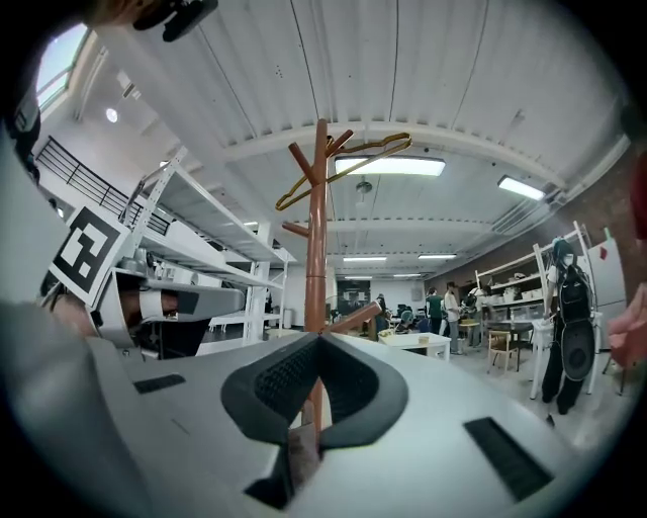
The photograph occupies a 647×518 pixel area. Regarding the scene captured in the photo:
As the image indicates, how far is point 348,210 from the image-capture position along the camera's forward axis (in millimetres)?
2698

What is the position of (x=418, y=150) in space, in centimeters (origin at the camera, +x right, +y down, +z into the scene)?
(106.9, -123.9, 137.3)

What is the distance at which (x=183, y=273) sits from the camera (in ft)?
12.151

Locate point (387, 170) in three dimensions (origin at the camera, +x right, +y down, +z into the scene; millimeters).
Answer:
(632, -883, 1348)

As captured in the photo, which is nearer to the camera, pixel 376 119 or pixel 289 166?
pixel 376 119

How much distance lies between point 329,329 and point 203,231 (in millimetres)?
1773

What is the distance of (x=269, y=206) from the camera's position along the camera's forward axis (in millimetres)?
2642

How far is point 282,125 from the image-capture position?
4.070 ft

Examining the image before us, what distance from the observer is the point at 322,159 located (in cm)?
30.1

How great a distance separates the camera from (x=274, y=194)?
2333mm

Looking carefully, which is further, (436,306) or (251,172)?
(436,306)

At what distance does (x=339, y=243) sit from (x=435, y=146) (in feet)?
9.867

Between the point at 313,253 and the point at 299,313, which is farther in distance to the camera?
the point at 299,313

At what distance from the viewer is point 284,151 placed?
1550mm

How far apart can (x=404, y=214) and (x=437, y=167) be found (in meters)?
1.549

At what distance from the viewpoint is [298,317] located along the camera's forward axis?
4823 mm

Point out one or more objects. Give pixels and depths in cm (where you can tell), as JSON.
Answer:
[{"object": "pole", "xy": [320, 234], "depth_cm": 24.7}, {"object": "hanger", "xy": [344, 163]}]

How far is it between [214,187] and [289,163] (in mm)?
1388
